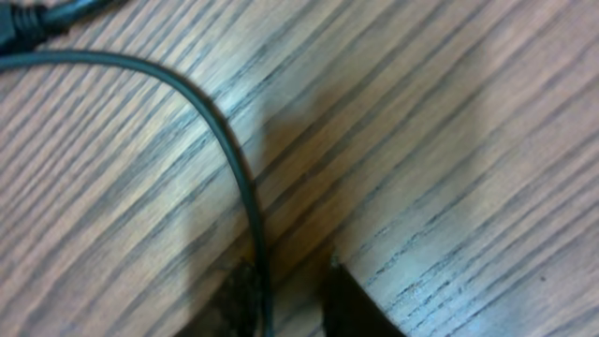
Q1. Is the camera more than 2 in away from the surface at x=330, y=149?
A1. yes

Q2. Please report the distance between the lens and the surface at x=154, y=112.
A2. 3.6 in

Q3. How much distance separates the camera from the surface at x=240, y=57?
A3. 3.5 in

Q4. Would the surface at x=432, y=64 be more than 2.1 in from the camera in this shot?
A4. yes

